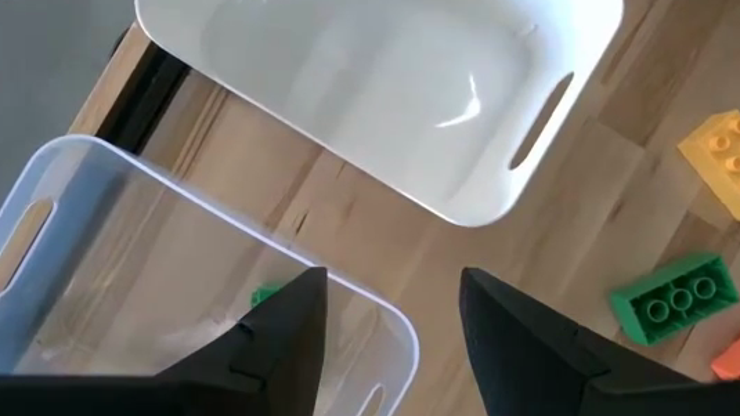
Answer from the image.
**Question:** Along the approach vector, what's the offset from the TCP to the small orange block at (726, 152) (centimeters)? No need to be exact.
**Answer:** Something like 17 centimeters.

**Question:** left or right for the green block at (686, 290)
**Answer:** My answer: right.

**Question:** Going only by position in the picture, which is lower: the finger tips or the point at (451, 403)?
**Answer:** The point at (451, 403) is lower in the picture.

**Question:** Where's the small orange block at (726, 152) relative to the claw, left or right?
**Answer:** It's right for the small orange block at (726, 152).

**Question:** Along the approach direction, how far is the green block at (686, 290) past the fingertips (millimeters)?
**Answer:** The green block at (686, 290) is 143 millimeters ahead.

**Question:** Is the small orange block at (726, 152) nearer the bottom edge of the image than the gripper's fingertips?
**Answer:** No.

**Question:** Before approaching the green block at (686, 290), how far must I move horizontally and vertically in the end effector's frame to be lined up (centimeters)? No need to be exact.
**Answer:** You'd move 19 centimeters right and 8 centimeters down.

